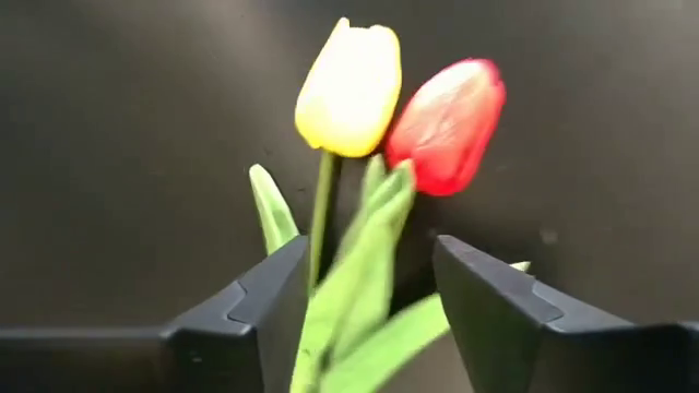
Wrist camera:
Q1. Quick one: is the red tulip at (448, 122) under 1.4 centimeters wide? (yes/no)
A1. No.

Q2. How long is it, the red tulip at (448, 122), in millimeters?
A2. 44 millimeters.

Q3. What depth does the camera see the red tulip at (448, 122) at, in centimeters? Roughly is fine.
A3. 11 centimeters.

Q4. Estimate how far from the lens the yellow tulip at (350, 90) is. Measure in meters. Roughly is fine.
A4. 0.12 meters.

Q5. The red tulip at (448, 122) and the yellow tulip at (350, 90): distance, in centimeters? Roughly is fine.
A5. 3 centimeters.

